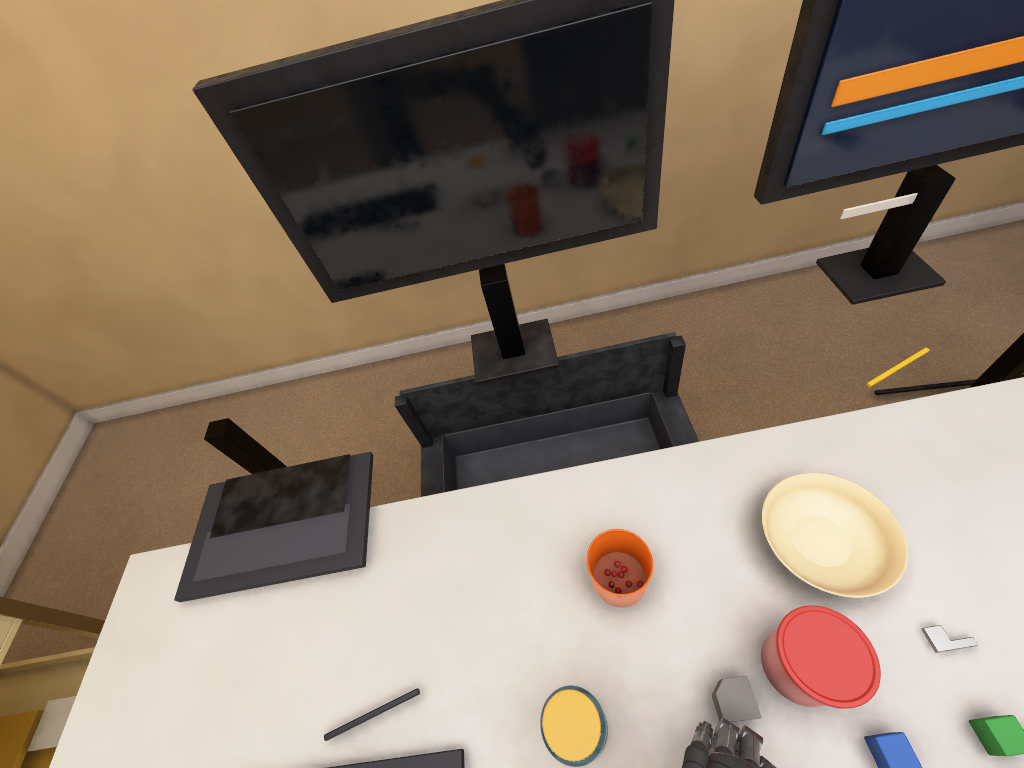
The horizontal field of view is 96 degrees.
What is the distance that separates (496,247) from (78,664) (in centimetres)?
158.0

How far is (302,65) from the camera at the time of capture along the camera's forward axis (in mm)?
567

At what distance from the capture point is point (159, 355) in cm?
199.4

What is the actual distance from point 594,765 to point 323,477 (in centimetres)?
63.2

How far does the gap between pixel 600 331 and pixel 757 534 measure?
139.9 centimetres

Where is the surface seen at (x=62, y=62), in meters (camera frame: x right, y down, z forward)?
(-1.151, -0.824, 1.190)

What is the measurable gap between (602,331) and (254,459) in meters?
1.414

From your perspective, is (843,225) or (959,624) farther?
(843,225)

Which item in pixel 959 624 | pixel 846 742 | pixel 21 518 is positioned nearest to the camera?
pixel 846 742

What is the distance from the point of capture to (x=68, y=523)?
1.919m

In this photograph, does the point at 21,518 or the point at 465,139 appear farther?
the point at 21,518

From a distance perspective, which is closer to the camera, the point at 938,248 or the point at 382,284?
the point at 382,284

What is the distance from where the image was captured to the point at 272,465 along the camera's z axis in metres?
1.248

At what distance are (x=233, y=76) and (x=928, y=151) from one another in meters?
1.034

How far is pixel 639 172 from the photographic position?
0.720m

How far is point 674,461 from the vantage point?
0.806 meters

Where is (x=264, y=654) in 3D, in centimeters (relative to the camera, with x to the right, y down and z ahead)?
(-39.1, 42.7, 73.4)

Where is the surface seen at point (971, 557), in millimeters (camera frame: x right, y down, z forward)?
(637, 241, 644)

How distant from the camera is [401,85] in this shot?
0.589 m

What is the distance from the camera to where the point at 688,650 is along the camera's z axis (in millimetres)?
638

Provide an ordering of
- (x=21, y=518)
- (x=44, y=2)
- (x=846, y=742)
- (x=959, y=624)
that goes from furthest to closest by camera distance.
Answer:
(x=21, y=518), (x=44, y=2), (x=959, y=624), (x=846, y=742)

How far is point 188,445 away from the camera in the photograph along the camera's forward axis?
206.1 cm

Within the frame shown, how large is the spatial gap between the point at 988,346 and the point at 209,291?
287.0cm
